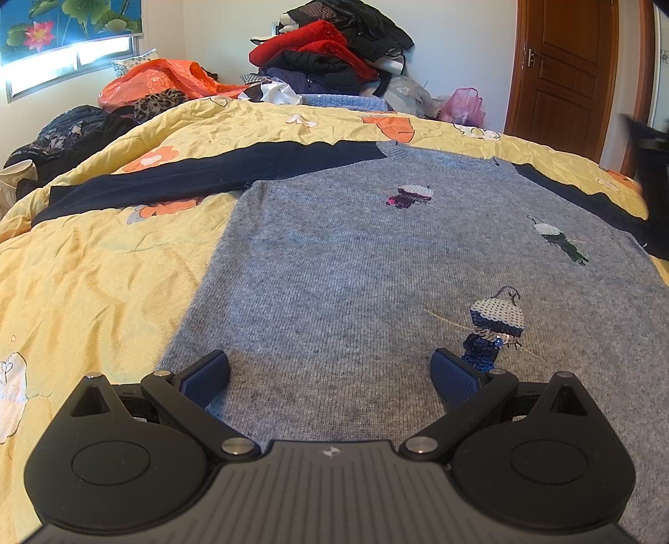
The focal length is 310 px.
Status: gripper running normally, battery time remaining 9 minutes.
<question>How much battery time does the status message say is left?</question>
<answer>The status message says 9 minutes of battery time are left.</answer>
<question>From the camera's point of view, is the spot at pixel (x=254, y=96) or the spot at pixel (x=279, y=411) farther away?</question>
<answer>The spot at pixel (x=254, y=96)</answer>
<question>how far is the bed at (x=96, y=285) from the spot at pixel (x=589, y=287) in real life</question>
<answer>About 14.4 inches</answer>
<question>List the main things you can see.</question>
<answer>A sweater, a bed with a yellow cover, piles of clothes, plastic bags, a wooden door, a window with a blind, and a gripper.</answer>
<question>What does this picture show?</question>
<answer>A gripper is held over a long-sleeved top spread out on a bed, with piles of clothes and bags behind it.</answer>
<question>How far away does the bed at (x=96, y=285) sit from the point where this was shot?</question>
<answer>About 7.0 inches</answer>
<question>is the camera less than 10 inches away from the orange bag at (x=167, y=79)</question>
<answer>No</answer>
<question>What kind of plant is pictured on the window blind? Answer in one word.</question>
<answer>Lotus</answer>
